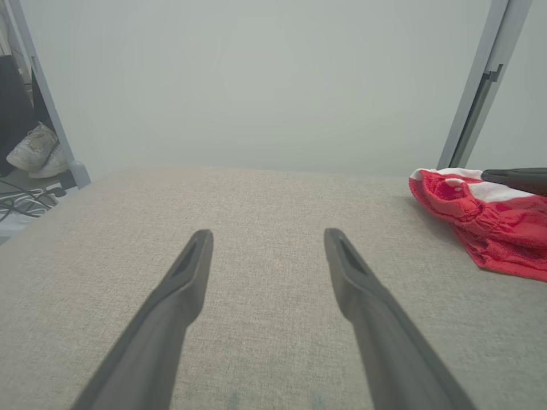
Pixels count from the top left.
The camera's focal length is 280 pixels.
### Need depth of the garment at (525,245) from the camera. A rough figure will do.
24 centimeters

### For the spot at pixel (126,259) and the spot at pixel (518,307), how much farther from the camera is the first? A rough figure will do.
5 centimeters

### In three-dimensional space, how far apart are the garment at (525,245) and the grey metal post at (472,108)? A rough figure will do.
51 centimeters

